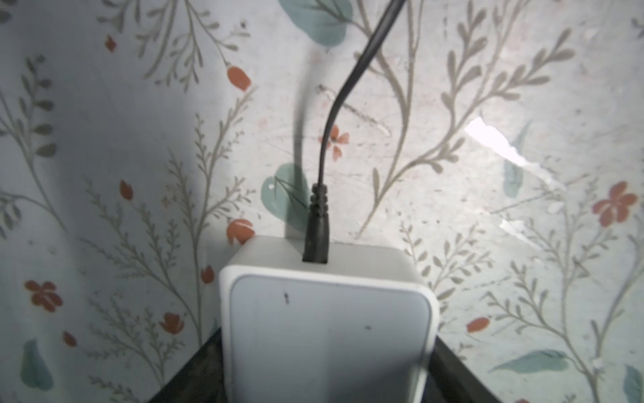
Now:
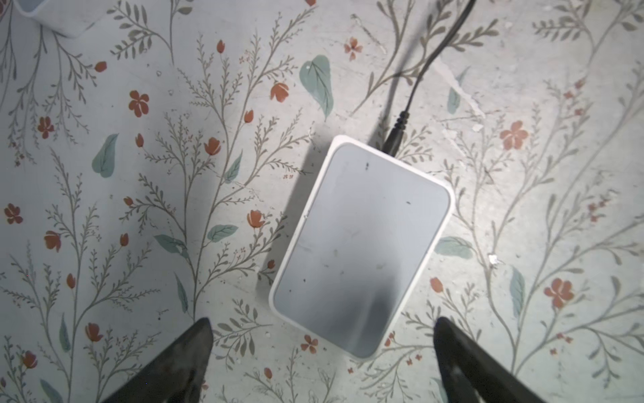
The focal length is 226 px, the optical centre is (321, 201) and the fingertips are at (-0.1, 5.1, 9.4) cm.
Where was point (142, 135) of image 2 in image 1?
[69, 332]
